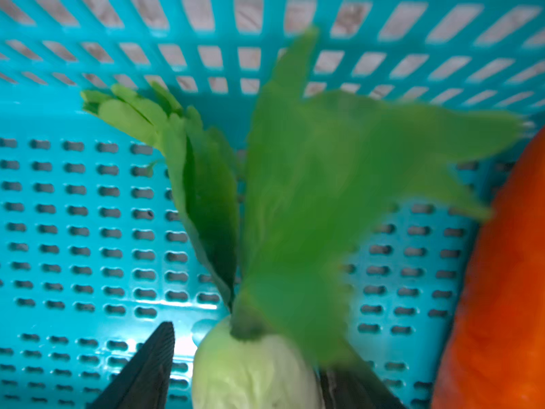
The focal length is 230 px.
From fingertips to the orange carrot located at x=518, y=266, what's the distance, in millimetres? Roughly is fine. -> About 104 mm
